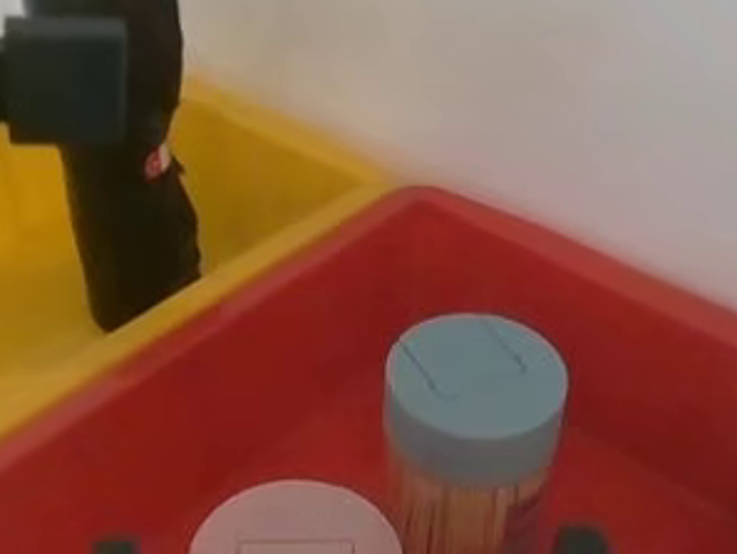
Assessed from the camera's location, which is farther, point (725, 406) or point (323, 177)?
point (323, 177)

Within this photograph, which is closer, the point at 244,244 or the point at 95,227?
the point at 95,227

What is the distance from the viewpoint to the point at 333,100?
0.41 m

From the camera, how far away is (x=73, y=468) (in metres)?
0.27

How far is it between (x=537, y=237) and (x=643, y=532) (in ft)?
0.35

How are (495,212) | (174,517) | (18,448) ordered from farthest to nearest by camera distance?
1. (495,212)
2. (174,517)
3. (18,448)

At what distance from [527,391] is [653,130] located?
112 millimetres

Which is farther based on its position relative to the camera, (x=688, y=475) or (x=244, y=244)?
(x=244, y=244)

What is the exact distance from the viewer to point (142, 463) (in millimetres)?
291

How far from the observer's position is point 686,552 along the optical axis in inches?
12.44

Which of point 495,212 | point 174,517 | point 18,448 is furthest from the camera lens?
point 495,212

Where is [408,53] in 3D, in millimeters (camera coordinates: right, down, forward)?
(14, -83, 373)

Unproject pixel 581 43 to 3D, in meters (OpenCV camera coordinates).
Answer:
(0.068, -0.075, 0.326)

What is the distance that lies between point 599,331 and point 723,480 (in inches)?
2.47

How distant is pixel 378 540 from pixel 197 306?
0.387 feet

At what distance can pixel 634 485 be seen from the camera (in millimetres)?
335

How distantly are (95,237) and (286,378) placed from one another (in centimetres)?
8.9

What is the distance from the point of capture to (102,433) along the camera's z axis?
0.901 ft

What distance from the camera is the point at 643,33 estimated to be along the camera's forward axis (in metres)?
0.31

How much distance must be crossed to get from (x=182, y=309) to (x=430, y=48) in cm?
13.7

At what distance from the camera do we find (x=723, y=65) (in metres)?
0.30

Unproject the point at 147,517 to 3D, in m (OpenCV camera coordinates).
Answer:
(-0.070, 0.076, 0.301)

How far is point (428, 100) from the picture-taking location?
37.7cm
